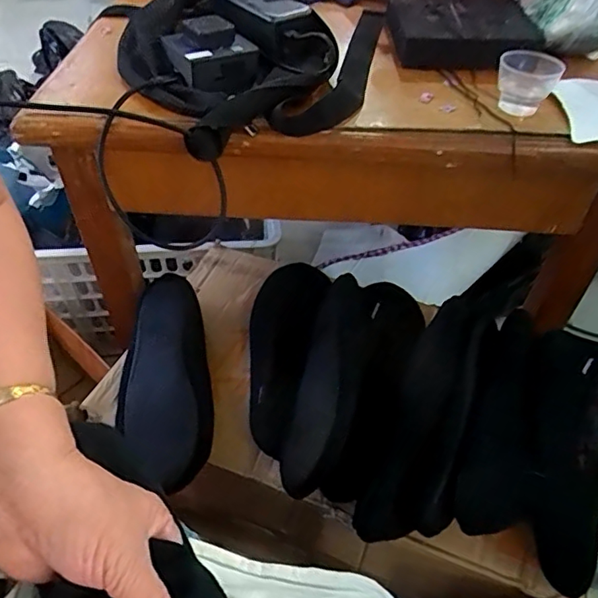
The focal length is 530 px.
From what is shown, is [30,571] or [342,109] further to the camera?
[342,109]

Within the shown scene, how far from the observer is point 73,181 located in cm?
55.6

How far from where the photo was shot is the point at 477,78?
55.8 cm

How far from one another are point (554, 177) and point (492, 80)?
0.13 m

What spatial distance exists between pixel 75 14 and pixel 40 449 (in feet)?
8.64

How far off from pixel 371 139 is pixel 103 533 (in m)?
0.38

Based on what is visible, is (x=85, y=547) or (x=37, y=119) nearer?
(x=85, y=547)

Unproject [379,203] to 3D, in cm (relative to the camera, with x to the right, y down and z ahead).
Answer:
(8.3, -9.8, 54.2)

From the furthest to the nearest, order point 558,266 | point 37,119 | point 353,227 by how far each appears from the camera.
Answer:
point 353,227 → point 558,266 → point 37,119

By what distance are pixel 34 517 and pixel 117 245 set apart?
1.327 ft

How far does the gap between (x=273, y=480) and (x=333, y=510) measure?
2.81 inches

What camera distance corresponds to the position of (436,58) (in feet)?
1.85

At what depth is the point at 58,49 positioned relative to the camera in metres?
1.66

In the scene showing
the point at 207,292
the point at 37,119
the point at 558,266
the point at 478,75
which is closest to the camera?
the point at 37,119

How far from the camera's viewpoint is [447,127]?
490 mm

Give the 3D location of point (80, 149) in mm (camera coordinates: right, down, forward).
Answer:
(-217, -148, 522)

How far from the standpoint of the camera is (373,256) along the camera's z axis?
1.06 meters

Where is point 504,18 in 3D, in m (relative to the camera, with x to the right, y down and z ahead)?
(0.231, -0.316, 0.593)

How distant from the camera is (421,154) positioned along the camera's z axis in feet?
1.61

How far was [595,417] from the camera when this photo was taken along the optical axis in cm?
56.0

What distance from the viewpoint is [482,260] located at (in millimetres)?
991

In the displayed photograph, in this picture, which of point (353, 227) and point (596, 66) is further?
point (353, 227)

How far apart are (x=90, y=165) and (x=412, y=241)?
0.72 metres
